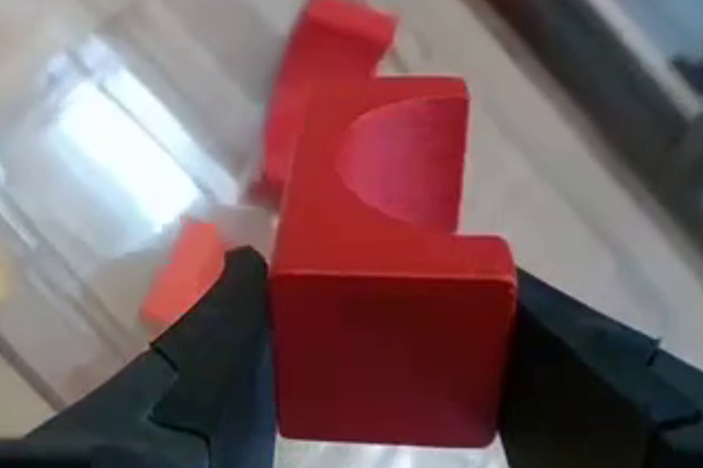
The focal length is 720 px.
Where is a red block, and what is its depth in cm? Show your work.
Position in the image: (389, 287)
Opposite edges: (273, 262), (513, 262)
Size in pixels = 513 - 273 = 240 px
Physical size: about 2.9 cm
Depth = focal length * physical size / size in pixels = 720 * 2.9 / 240 = 8.7 cm
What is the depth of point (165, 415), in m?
0.06
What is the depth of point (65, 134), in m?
0.23
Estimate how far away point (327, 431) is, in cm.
9.5
